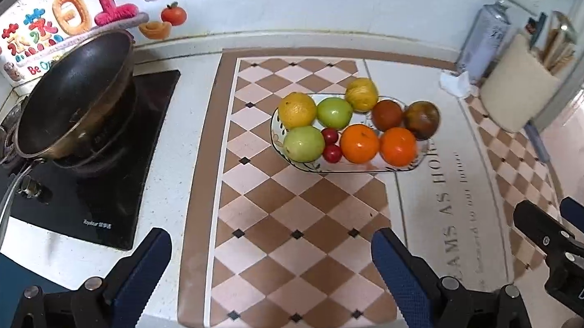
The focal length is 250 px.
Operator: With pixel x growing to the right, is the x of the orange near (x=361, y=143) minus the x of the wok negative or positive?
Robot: positive
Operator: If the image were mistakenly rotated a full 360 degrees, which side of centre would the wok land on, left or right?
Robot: left
